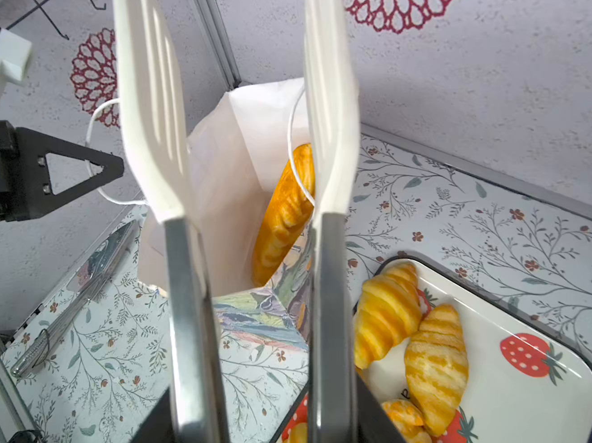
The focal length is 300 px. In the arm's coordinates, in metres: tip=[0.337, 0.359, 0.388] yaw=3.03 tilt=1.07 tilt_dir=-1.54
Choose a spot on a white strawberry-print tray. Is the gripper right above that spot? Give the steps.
White strawberry-print tray: at (540, 392)
Going straight down, the gripper lands at: (264, 382)
Error right in the image ~ 0.238 m
Error up in the image ~ 0.016 m, ignoring height (the point only appears below the landing spot because of the viewpoint)
Image right, in the arm's axes = (cos(yaw), sin(yaw)) = (cos(3.03), sin(3.03)) = (-0.994, 0.111)
Image up, in the arm's axes = (-sin(yaw), cos(yaw)) = (-0.111, -0.994)
Move = error right * image right + error up * image up = 0.238 * (-0.994, 0.111) + 0.016 * (-0.111, -0.994) = (-0.238, 0.011) m
New position = tip + move = (0.337, 0.359) + (-0.238, 0.011) = (0.099, 0.370) m
Length of the move = sqrt((-0.238)**2 + 0.011**2) = 0.238 m
Lined up (within 0.02 m)? 0.238 >= 0.02, so no
